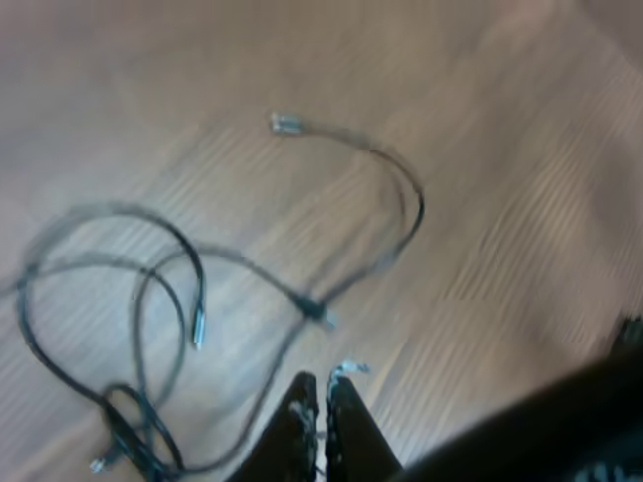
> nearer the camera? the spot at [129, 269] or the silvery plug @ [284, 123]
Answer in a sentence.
That's the spot at [129, 269].
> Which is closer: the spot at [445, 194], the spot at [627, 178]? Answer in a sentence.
Pretty sure it's the spot at [445, 194].
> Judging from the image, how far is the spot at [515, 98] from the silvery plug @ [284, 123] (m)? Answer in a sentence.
It's about 0.329 m.
